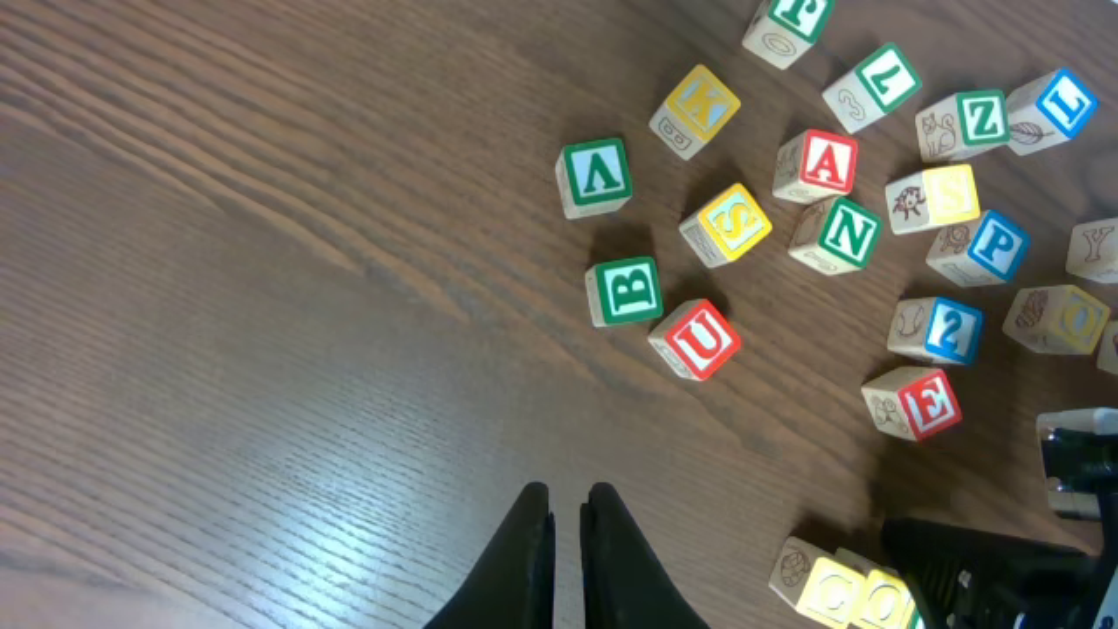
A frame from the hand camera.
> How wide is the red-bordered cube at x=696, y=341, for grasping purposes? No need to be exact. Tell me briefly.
Probably around 0.03 m.
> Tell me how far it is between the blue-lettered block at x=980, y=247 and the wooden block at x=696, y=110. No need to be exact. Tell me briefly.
Estimated: 0.17 m.
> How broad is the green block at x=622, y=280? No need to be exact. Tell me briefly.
roughly 0.03 m
